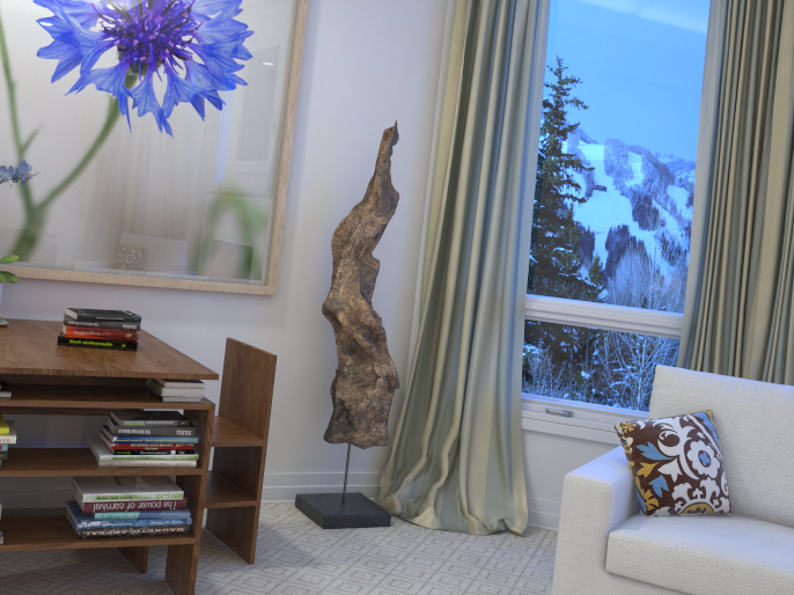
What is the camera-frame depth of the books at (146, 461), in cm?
262.6
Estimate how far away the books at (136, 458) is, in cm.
262.9
